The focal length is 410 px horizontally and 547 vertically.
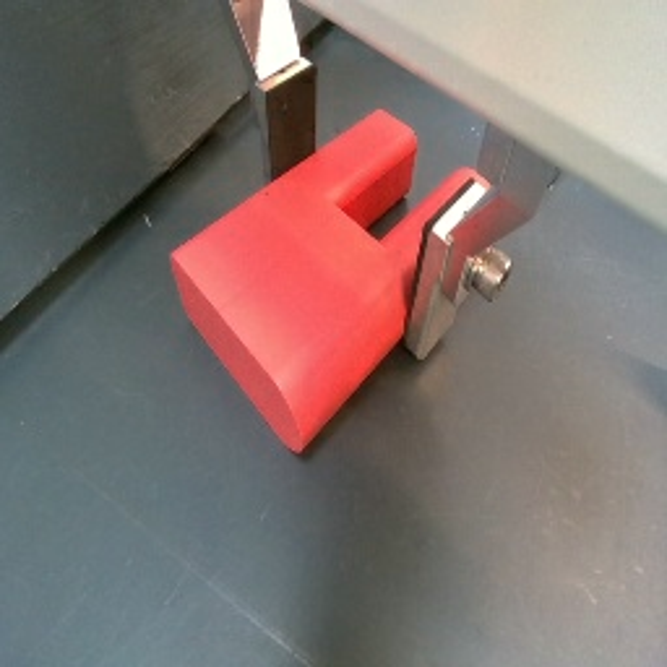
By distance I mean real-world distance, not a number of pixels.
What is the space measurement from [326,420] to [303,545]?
27 mm

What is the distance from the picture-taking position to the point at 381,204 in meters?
0.186

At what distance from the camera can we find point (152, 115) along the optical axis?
174 mm

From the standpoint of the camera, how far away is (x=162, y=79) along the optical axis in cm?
17.9

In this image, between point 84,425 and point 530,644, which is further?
point 84,425

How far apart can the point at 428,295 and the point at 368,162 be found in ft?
0.217

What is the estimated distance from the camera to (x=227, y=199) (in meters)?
0.180

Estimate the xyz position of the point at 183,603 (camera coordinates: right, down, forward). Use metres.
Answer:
(-0.035, 0.050, 0.101)

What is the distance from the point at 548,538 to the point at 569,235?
0.105 m

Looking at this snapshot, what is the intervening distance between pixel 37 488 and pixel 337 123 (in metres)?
0.174

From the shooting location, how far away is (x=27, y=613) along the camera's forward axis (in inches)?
3.91

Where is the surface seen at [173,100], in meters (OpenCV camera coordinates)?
(-0.068, -0.079, 0.181)

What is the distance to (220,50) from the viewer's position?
200 mm

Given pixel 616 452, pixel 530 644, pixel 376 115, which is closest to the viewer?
pixel 530 644

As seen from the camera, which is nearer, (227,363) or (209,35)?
(227,363)

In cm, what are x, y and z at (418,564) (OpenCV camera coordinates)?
(2.4, 4.5, 10.6)

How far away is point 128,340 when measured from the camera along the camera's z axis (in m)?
0.141

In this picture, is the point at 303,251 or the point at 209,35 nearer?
the point at 303,251

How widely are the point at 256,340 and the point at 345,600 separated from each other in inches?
2.36

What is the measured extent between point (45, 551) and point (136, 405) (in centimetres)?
3.7

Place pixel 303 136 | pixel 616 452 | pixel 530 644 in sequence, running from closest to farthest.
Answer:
pixel 530 644
pixel 616 452
pixel 303 136

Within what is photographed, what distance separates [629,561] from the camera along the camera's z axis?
0.351ft

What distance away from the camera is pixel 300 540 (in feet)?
0.357
